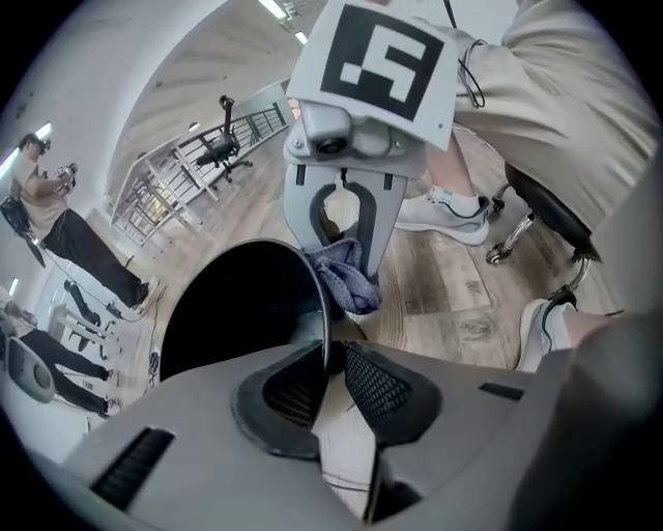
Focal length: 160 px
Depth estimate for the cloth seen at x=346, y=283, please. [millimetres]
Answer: Close to 132 millimetres.
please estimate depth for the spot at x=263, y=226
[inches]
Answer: It's roughly 27.1 inches from the lens.
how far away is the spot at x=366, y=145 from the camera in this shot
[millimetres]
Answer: It's about 84 millimetres away.
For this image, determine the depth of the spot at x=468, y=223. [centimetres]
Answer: It's about 30.1 centimetres away.
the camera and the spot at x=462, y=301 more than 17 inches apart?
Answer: no
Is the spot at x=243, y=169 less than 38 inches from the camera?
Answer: no
